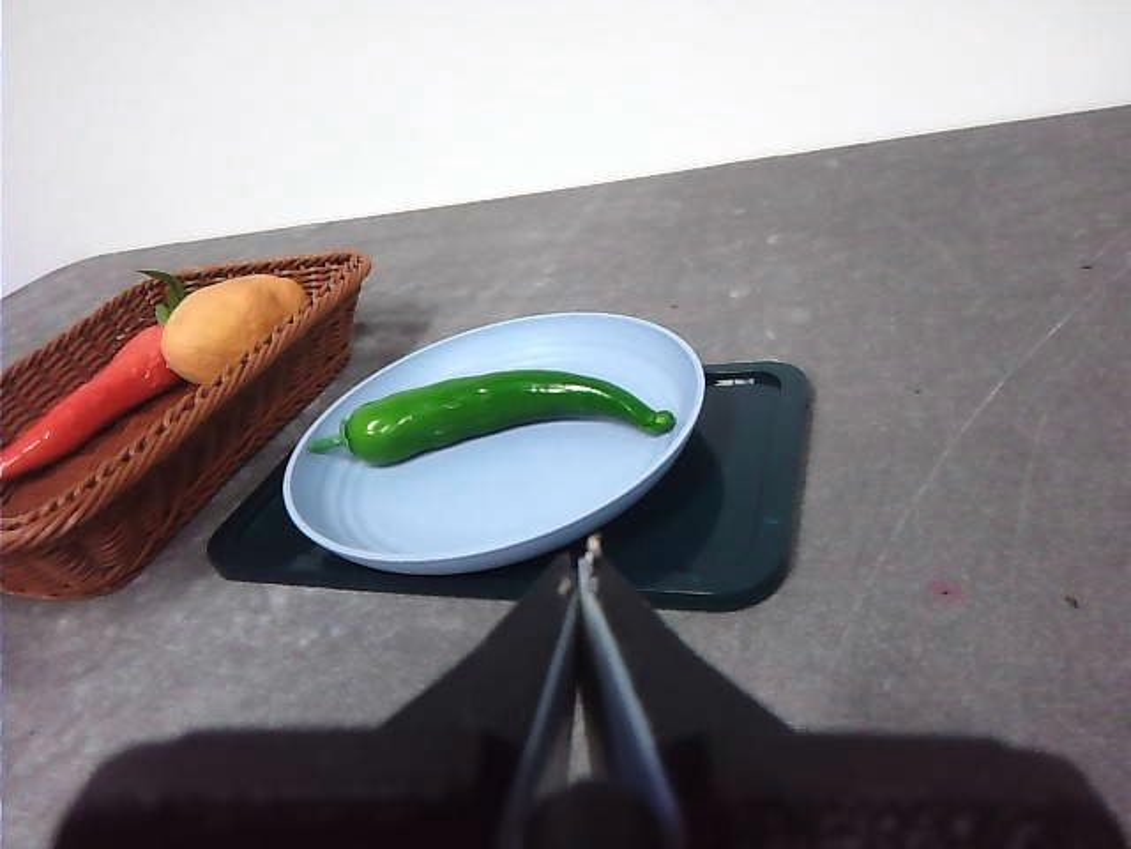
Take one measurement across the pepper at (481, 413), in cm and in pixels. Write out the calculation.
Real size ~ 14.5 cm
Edge pixels: (340, 429), (635, 396)
Apparent size = sqrt((635 - 340)**2 + (429 - 396)**2) = 297 px
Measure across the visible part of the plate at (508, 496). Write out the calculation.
Real size ~ 19.1 cm
Edge pixels: (290, 514), (702, 376)
Apparent size = sqrt((702 - 290)**2 + (514 - 376)**2) = 434 px
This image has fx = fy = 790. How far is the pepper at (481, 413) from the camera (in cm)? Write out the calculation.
Depth = focal length * real size / apparent size = 790 * 14.5 / 297 = 38.6 cm
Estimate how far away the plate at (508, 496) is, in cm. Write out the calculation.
Depth = focal length * real size / apparent size = 790 * 19.1 / 434 = 34.8 cm
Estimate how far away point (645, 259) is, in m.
0.572
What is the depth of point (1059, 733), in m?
0.220
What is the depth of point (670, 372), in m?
0.385
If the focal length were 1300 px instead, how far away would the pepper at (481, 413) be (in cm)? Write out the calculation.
Depth = focal length * real size / apparent size = 1300 * 14.5 / 297 = 63.5 cm
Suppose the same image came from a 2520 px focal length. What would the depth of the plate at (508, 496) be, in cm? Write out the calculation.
Depth = focal length * real size / apparent size = 2520 * 19.1 / 434 = 110.9 cm
